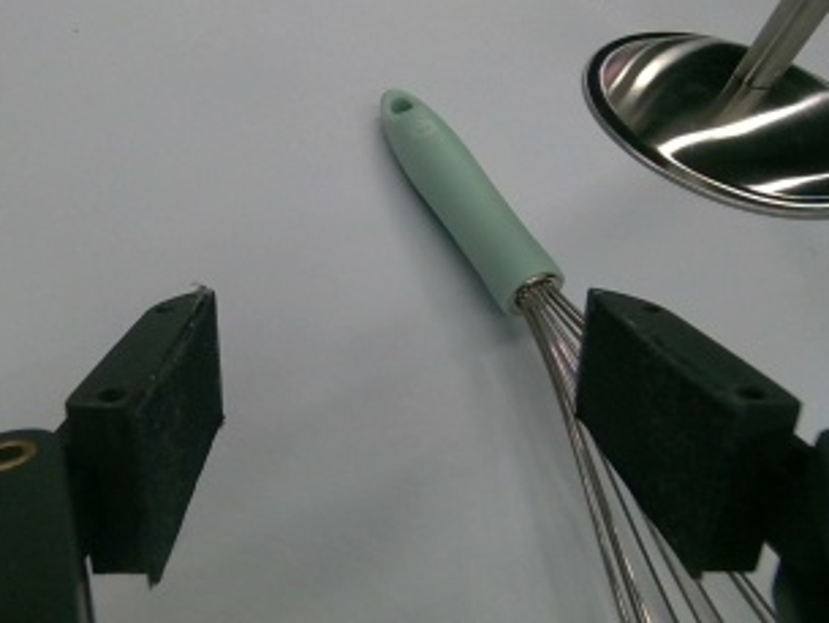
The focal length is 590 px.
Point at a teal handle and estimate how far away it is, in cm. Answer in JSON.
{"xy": [509, 259], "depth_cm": 18.5}
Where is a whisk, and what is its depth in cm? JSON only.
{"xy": [659, 591], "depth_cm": 15.1}
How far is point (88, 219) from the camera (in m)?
0.216
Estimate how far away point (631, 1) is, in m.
0.363
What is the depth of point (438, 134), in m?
0.226
